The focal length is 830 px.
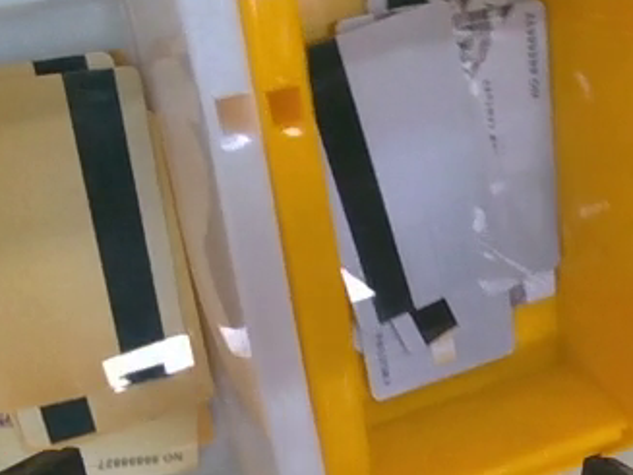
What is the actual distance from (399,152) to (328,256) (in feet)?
0.287

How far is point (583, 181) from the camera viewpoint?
25.9cm

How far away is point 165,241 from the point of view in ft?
0.776

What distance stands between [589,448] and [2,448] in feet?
0.585

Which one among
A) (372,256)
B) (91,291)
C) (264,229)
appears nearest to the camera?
(264,229)

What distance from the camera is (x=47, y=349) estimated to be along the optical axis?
232 millimetres

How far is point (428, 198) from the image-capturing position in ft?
0.862

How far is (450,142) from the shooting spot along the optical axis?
261 millimetres

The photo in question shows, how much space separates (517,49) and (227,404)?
0.466 ft

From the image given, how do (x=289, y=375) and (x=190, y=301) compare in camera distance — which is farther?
(x=190, y=301)

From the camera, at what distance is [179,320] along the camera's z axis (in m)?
0.243

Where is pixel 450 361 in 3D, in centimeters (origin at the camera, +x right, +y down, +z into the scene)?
(4.5, 4.2, 27.7)

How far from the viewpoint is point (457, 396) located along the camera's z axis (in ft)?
0.929

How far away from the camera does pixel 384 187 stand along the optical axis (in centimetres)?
25.4

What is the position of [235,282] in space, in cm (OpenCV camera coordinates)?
(-1.6, 0.9, 17.1)

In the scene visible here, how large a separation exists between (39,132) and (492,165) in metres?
0.135

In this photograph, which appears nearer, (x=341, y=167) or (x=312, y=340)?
(x=312, y=340)

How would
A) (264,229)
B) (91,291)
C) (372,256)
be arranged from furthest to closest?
(372,256) → (91,291) → (264,229)

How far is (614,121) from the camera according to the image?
0.782ft

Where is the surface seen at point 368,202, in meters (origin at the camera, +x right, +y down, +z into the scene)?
(0.016, -0.010, 0.251)

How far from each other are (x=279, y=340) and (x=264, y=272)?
0.015 m

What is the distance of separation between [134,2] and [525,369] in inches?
7.09
